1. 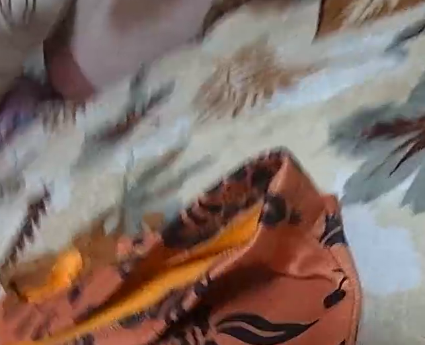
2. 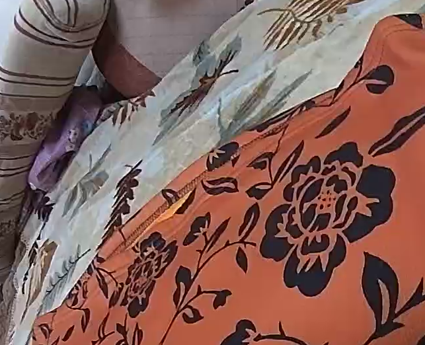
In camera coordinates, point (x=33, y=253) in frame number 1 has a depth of 42.2 centimetres.
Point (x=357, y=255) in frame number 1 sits 20.7 centimetres from the camera.
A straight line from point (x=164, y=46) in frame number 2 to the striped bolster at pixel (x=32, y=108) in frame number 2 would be 23.7 centimetres long.
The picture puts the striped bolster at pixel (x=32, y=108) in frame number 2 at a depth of 63.6 centimetres.
